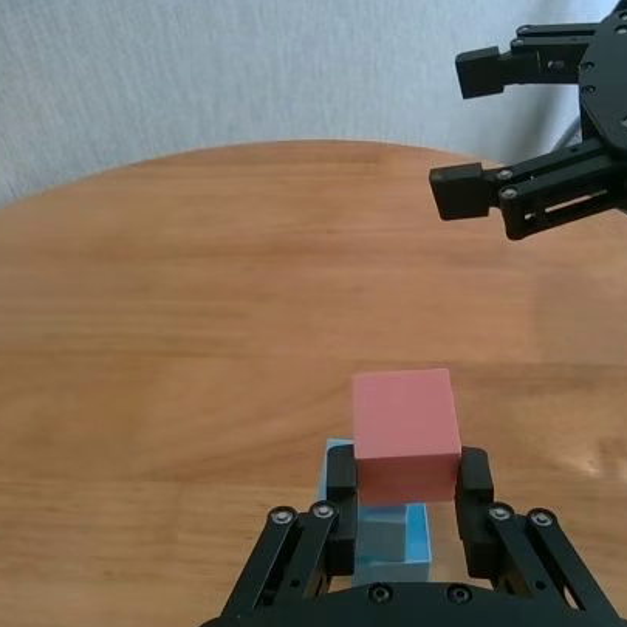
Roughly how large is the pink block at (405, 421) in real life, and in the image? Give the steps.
Real span ≈ 4.0 cm
Opposite edges: (403, 372), (410, 502)
Span in pixels = √((410 − 403)² + (502 − 372)²) = 130 px
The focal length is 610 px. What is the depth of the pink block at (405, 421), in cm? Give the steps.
Depth = focal length × real span / span in pixels = 610 × 4.0 / 130 = 18.8 cm
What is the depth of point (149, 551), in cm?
25.1
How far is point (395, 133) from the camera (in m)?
0.938
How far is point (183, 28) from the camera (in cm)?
53.5
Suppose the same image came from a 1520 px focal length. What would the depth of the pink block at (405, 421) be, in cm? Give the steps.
Depth = focal length × real span / span in pixels = 1520 × 4.0 / 130 = 46.8 cm
